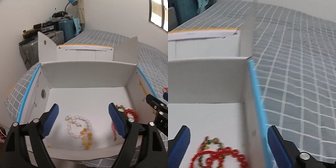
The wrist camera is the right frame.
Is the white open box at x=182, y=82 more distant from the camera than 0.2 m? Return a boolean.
true
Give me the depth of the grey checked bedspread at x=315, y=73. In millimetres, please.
450 mm
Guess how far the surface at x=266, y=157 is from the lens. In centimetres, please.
12.4 cm
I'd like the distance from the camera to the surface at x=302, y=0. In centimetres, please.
91.9 cm
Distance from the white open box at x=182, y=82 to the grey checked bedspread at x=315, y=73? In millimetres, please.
419 mm
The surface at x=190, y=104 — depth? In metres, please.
0.289 m
